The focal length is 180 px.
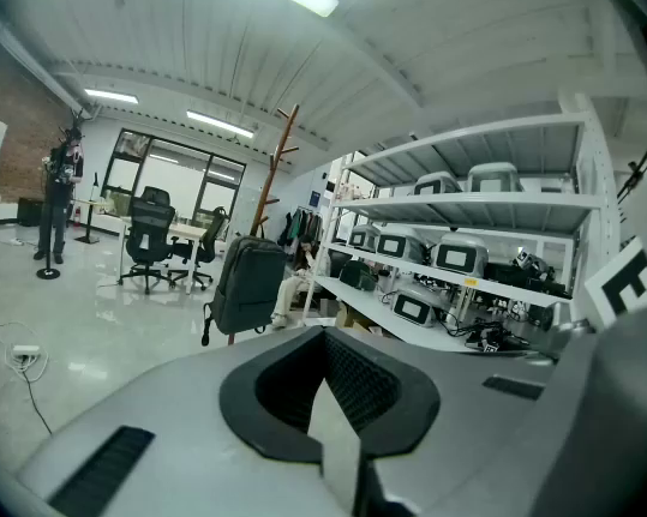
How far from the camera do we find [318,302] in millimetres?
2491

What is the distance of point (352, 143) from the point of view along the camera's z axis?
9.261ft

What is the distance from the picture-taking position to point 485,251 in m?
0.860

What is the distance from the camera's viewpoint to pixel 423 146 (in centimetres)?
104.7

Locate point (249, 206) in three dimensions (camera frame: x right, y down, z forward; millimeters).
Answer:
(-1708, -1168, 3838)

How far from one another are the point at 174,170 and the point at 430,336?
218.06 inches

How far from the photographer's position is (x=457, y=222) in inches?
49.09

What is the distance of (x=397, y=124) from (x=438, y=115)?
70.5 centimetres

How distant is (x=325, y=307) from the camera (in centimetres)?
235.5

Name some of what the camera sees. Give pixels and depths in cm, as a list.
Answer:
- backpack [247, 284]: 70.3 cm

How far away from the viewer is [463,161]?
103.8cm

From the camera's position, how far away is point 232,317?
0.683 meters

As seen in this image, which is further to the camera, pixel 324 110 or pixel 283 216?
pixel 283 216

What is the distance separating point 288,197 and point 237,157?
1750mm

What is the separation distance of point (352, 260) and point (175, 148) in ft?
16.251

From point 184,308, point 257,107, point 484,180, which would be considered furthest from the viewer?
point 257,107

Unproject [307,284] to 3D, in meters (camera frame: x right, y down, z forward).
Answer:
(-0.176, 0.302, 2.042)

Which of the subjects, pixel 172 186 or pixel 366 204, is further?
pixel 172 186
